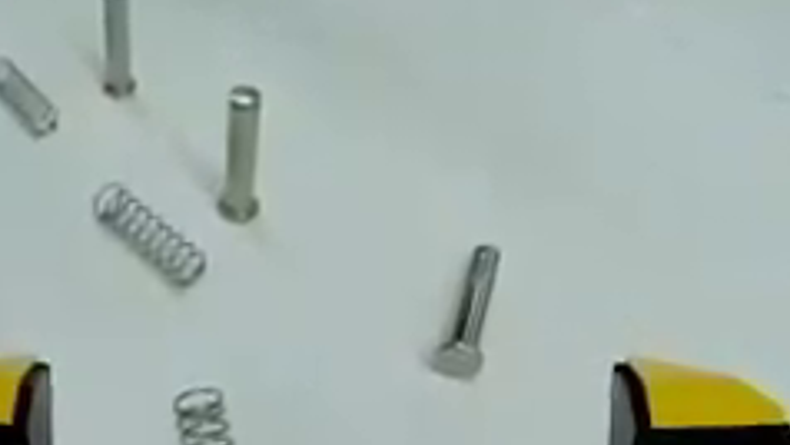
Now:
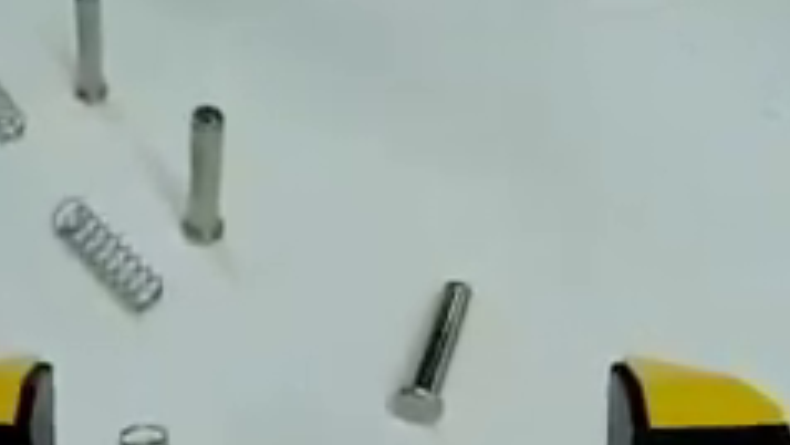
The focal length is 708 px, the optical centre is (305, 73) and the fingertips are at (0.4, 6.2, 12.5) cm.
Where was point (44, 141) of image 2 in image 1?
[77, 134]
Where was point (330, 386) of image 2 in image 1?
[366, 352]
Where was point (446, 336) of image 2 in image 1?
[478, 295]
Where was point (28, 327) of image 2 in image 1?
[67, 311]
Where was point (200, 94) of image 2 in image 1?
[234, 78]
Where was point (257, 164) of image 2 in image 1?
[284, 149]
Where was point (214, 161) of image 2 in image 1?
[250, 141]
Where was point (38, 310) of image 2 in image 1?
[77, 294]
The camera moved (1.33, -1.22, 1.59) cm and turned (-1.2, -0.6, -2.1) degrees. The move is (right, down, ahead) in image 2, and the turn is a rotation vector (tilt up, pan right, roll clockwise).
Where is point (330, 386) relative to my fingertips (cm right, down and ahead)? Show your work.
Match in image 1: (366, 352)
Lens distortion: too large to triangulate
Depth by eye ≈ 21.9 cm
Right of the camera ≈ 0.8 cm
Down from the camera ≈ 10.4 cm
From the fingertips = (right, down, depth) - fingertips = (0.8, 10.4, 21.9) - (0.4, 6.2, 12.5) = (0.4, 4.2, 9.4) cm
Between the fingers? no
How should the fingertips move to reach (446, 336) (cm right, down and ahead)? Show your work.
Match in image 1: (478, 295)
Lens distortion: too large to triangulate
Depth by eye ≈ 23.2 cm
Right of the camera ≈ 4.9 cm
Down from the camera ≈ 9.2 cm
From the fingertips = (right, down, depth) - fingertips = (4.9, 9.2, 23.2) - (0.4, 6.2, 12.5) = (4.5, 3.0, 10.7) cm
Between the fingers? no
